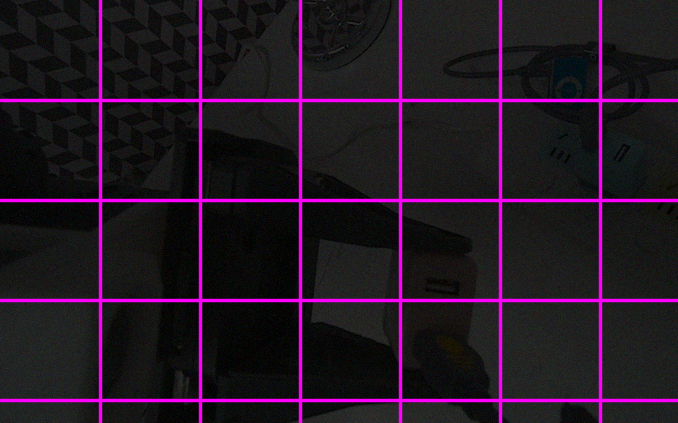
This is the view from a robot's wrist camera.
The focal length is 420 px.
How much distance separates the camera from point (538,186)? approximately 321 mm
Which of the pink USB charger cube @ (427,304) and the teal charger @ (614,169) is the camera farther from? the teal charger
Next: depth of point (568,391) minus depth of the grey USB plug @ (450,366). approximately 166 mm
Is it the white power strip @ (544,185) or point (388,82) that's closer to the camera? the white power strip @ (544,185)
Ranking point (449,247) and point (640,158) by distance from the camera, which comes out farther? point (640,158)
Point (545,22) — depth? approximately 405 mm
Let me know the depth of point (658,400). approximately 260 mm
